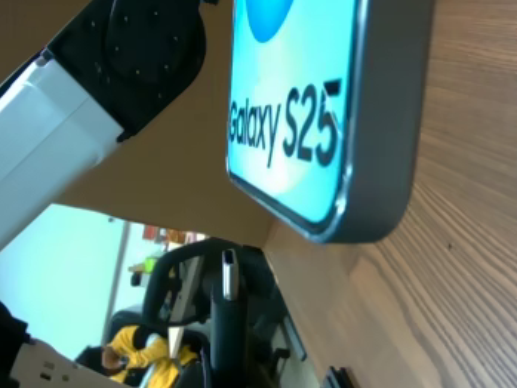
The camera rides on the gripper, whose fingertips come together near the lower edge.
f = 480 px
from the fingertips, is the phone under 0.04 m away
no
